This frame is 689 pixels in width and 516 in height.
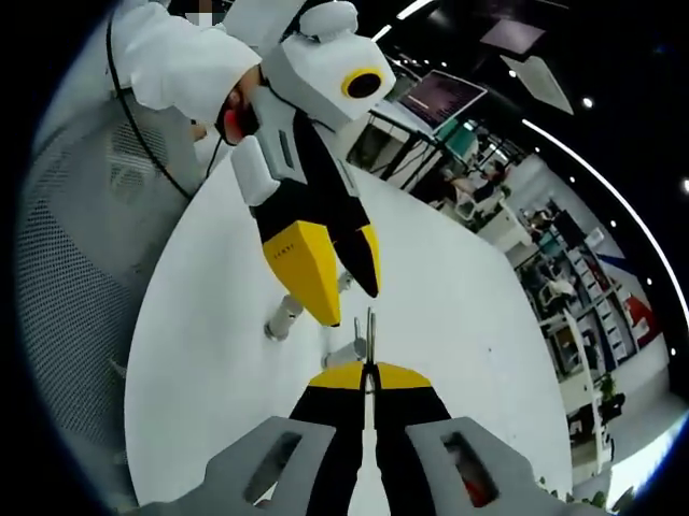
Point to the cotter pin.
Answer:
[368,337]

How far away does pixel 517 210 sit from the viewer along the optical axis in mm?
4625

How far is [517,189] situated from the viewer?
454.4cm

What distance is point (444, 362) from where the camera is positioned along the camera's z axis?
32.2cm

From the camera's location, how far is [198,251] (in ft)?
0.717

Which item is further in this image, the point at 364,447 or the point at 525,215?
the point at 525,215

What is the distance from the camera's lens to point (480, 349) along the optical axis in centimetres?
39.7

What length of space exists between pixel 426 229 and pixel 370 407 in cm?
47.0

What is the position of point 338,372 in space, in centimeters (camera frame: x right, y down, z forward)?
(-1.0, 5.1, 9.7)

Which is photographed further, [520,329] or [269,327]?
[520,329]

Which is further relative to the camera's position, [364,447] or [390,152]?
[390,152]

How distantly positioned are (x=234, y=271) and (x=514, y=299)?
0.864m

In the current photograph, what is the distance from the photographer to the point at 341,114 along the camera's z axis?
0.134 metres

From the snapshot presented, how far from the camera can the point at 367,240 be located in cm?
13.9

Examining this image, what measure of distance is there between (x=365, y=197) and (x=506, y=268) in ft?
2.488

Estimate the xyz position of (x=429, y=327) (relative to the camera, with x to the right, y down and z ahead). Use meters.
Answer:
(0.114, 0.106, 0.354)

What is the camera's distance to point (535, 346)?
596mm

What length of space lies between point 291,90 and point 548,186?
6422 mm
